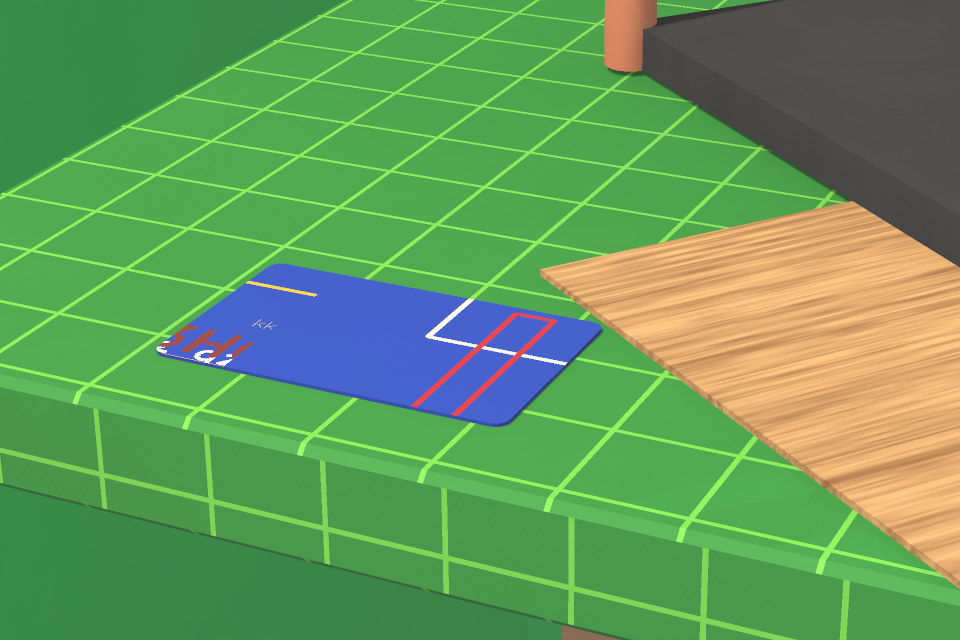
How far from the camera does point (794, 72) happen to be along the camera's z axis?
63.5 cm

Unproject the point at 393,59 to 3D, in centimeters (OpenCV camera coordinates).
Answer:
(-2.6, -7.8, 69.4)

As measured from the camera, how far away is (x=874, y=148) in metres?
0.581

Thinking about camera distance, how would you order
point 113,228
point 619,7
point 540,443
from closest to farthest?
point 540,443 → point 113,228 → point 619,7

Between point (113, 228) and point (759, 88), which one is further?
point (759, 88)

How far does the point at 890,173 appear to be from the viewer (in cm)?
56.6

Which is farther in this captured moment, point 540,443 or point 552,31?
point 552,31

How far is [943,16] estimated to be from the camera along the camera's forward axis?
2.226 feet

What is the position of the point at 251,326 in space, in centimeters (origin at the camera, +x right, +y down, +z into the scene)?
(-5.1, 0.1, 52.2)

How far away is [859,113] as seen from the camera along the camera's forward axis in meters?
0.604

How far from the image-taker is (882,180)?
56.9 cm

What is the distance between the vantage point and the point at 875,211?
57.4cm

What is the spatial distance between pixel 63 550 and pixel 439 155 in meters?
0.336

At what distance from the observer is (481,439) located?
0.473 meters

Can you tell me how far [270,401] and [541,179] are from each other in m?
0.140

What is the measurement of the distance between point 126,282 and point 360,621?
0.617 m

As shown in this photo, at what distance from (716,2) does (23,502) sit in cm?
32.1

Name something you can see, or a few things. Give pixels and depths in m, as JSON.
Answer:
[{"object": "card", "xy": [384, 343], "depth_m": 0.513}]
